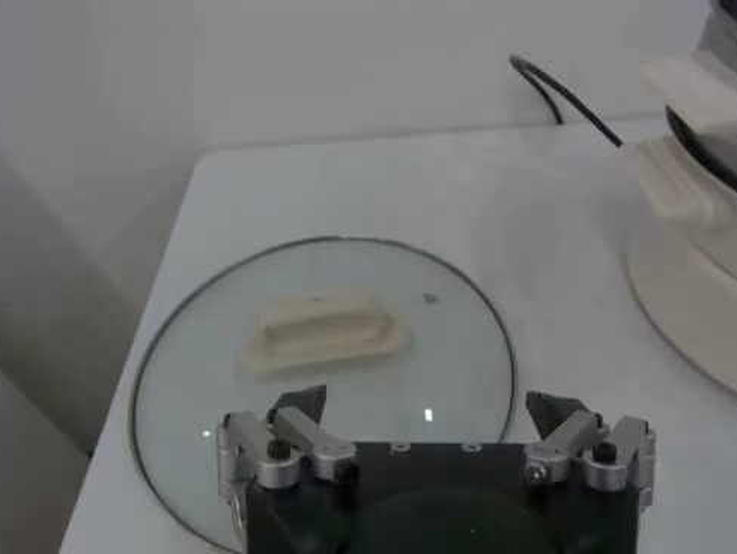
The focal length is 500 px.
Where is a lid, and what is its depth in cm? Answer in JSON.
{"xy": [322, 354], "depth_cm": 33.8}
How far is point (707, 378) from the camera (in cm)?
36.0
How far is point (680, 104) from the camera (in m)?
0.265
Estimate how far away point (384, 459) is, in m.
0.157
